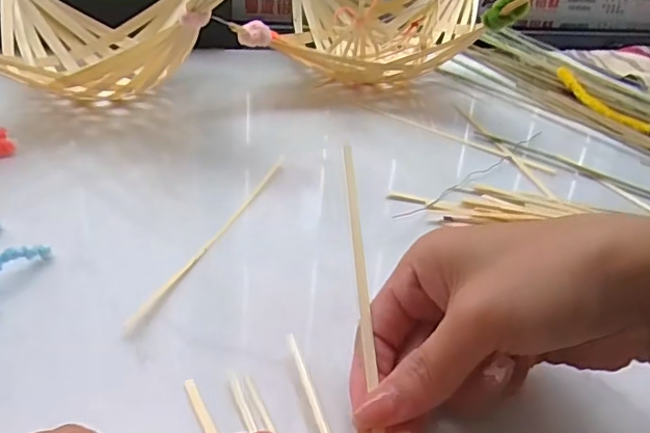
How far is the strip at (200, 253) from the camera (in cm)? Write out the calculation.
Endpoints: (282, 161), (126, 332)
Physical size ≈ 12.5 cm
Size in the image = √((282 − 126)² + (332 − 161)²) = 231 px
Focal length ≈ 590 px
Distance = focal length × physical size / size in the image = 590 × 12.5 / 231 = 31.9 cm
